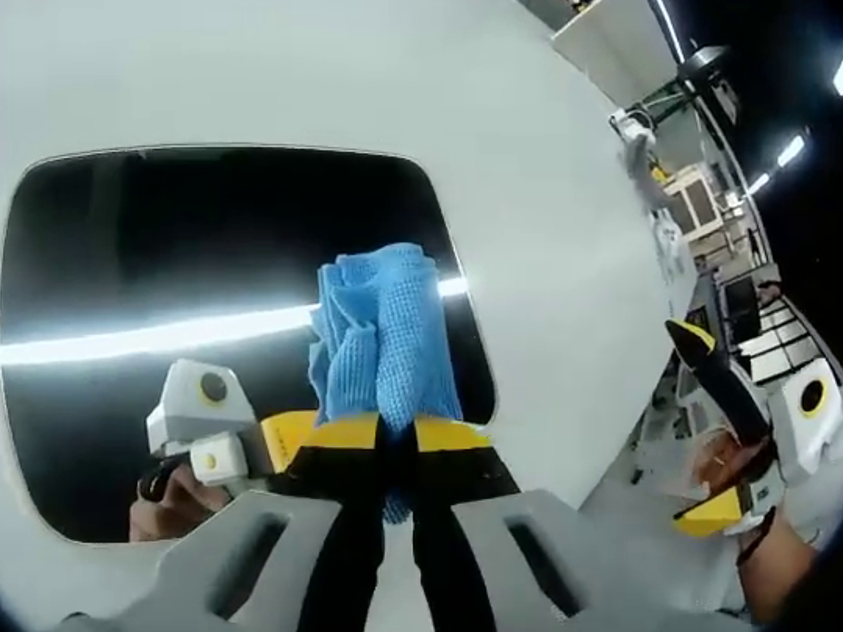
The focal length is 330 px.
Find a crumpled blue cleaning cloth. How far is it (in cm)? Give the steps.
Position in the image: (379, 337)
Endpoints: (309, 355), (446, 330)
Size in pixels = √((446 − 309)² + (355 − 330)²) = 139 px
Physical size ≈ 5.7 cm
Distance = focal length × physical size ÷ size in pixels = 330 × 5.7 ÷ 139 = 13.5 cm
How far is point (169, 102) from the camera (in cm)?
12.6
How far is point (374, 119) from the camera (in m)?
0.196
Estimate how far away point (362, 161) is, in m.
0.174
